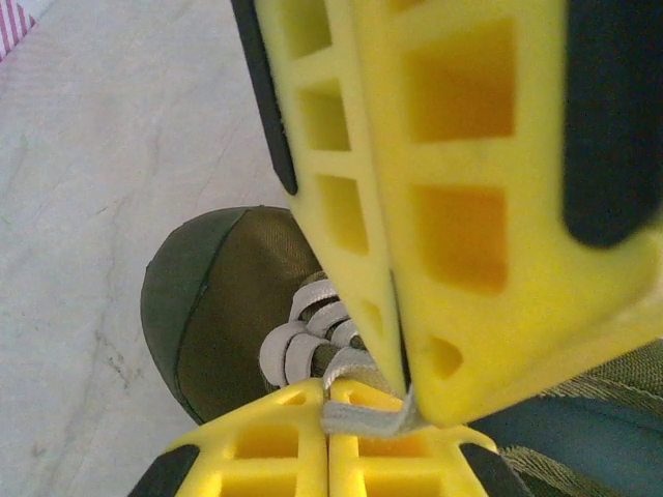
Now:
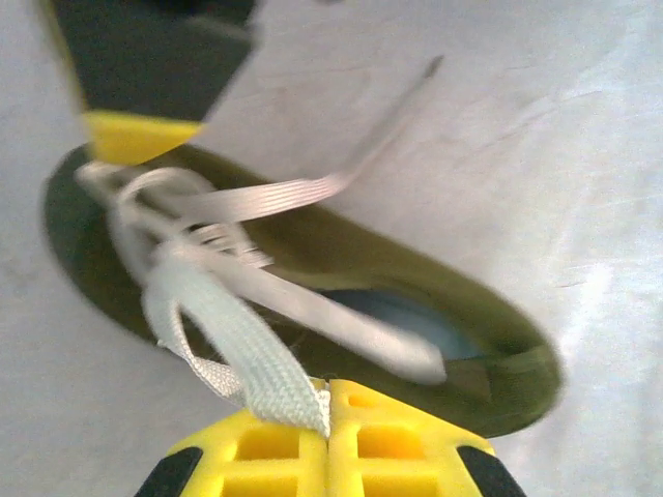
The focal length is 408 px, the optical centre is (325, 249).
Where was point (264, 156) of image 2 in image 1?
hidden
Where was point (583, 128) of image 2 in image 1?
out of view
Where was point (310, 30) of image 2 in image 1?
hidden
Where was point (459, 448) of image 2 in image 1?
on the gripper
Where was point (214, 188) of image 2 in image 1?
hidden
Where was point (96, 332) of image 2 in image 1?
hidden
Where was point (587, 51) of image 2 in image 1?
out of view
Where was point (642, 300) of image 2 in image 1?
out of view
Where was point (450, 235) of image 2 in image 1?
out of view
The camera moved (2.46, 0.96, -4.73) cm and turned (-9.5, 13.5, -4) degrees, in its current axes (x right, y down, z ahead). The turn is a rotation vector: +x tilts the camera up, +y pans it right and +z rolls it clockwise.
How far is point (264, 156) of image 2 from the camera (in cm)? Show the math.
Match in image 1: hidden, so can't triangulate
Depth ≈ 24.7 cm
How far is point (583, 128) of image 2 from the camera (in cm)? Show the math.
Match in image 1: out of view, so can't triangulate
Depth ≈ 24.2 cm
